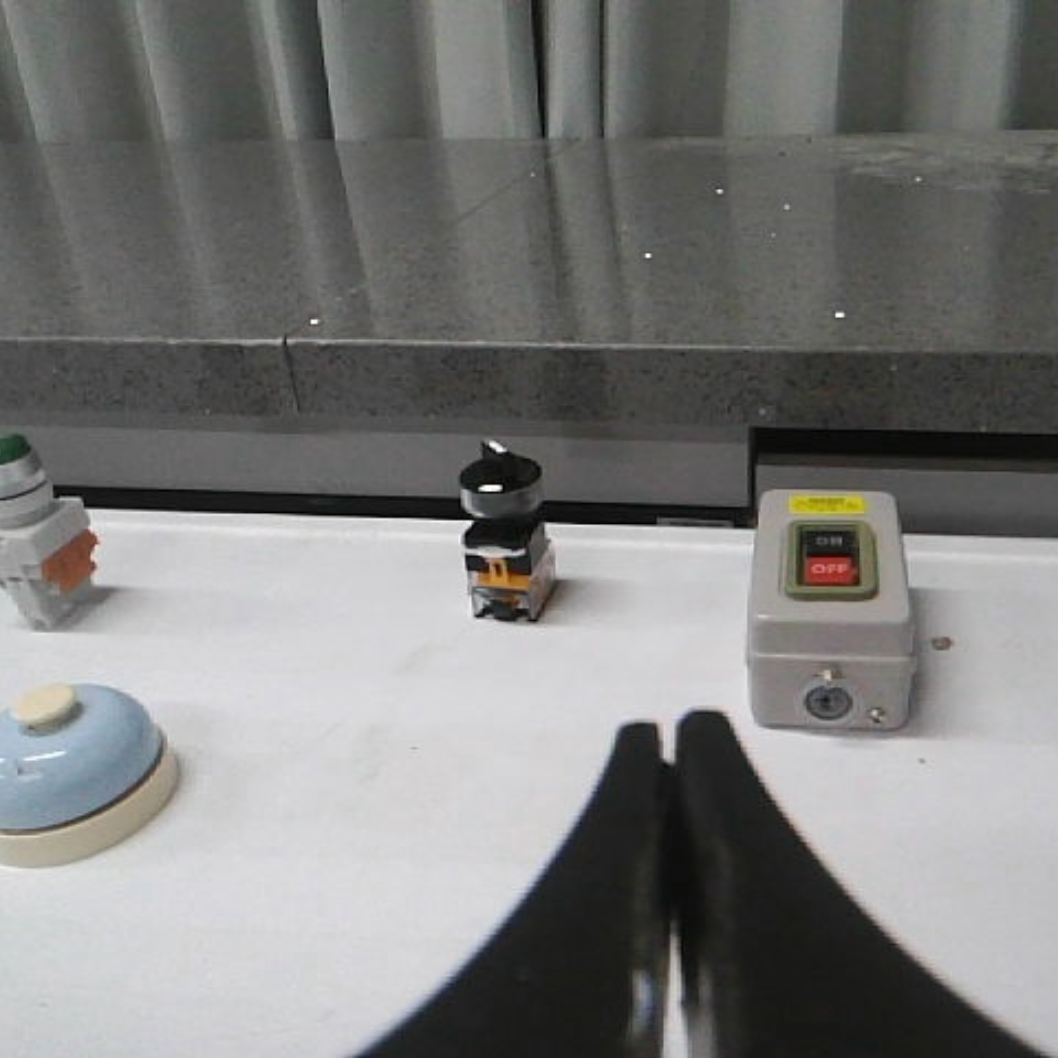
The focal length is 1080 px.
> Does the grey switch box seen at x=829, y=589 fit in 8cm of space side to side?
yes
